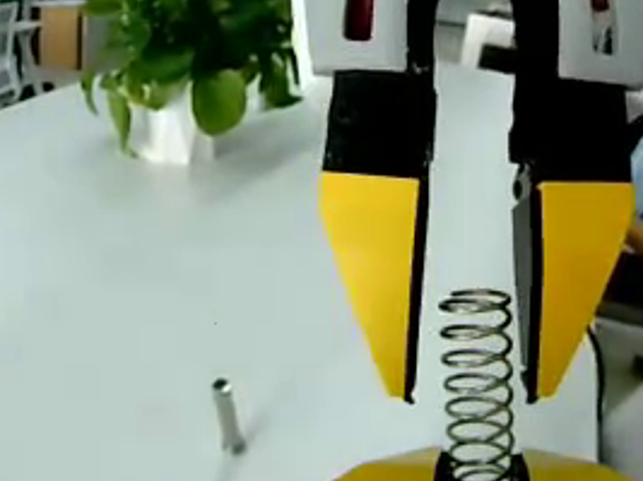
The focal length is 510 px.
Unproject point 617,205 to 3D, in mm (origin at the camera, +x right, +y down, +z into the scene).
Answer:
(58, -7, 89)

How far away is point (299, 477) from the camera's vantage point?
0.293m

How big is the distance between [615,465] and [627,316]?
897 mm

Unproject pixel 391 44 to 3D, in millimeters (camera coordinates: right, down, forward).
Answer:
(13, -41, 101)

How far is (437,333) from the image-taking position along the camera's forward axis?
418 millimetres

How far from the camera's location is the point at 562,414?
332 millimetres

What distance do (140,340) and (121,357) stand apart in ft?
0.081

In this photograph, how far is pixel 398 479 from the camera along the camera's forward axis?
0.094 meters

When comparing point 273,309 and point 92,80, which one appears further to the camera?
point 92,80

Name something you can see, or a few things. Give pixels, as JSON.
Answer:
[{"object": "spring", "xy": [480, 395]}]

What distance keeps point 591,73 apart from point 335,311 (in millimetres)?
366

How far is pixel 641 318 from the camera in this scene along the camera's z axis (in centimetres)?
103.2

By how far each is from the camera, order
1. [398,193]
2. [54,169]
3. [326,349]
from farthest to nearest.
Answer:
1. [54,169]
2. [326,349]
3. [398,193]

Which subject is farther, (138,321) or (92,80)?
(92,80)

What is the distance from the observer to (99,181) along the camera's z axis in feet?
2.141

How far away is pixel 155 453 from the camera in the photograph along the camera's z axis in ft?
0.989

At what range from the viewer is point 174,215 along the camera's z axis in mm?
578

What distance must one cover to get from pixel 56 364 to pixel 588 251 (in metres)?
0.393
